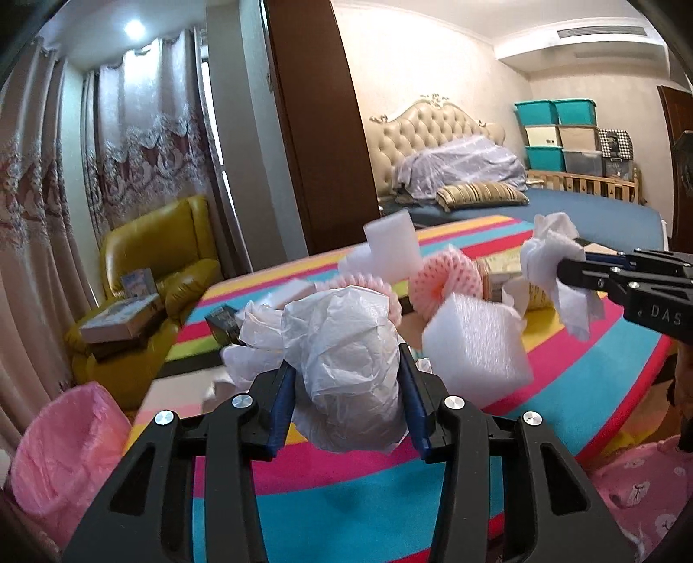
Input: Is the crumpled white plastic bag at pixel [346, 359] in front of the striped table at pixel [346, 510], as seen from the camera? Format: JSON
Output: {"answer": true}
Input: Please determine whether point [397, 244] is closer to the camera than point [282, 216]. Format: JSON
Output: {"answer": true}
Input: is point [416, 114] further away than 110cm from cam
Format: JSON
Output: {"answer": true}
Input: From where this photo was taken, how far away is point [408, 70]? I need it in centimetres. Format: JSON
Output: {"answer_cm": 185}
Input: Is point [365, 97] more distant from the camera than 120cm? Format: JSON
Output: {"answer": true}
